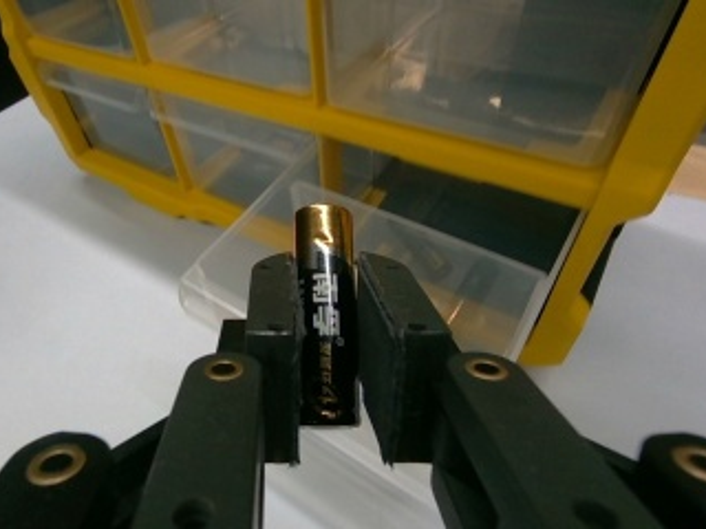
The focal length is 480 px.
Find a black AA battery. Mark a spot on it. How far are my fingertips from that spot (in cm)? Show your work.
Where the fingertips would meet: at (321, 292), depth ≈ 11.2 cm
Black AA battery: at (321, 219), depth ≈ 9.3 cm
Forward = object depth - fingertip depth = 9.3 - 11.2 = -1.9 cm
Right of the fingertips ≈ -0.2 cm
Down from the fingertips ≈ -1.5 cm
Straight-line distance = √(forward² + right² + down²) = √((-1.9)² + (-0.2)² + (-1.5)²) = 2.4 cm
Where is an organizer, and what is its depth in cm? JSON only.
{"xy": [539, 100], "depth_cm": 16.4}
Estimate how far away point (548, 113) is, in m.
0.17
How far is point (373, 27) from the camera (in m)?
0.18
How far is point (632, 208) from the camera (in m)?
0.16
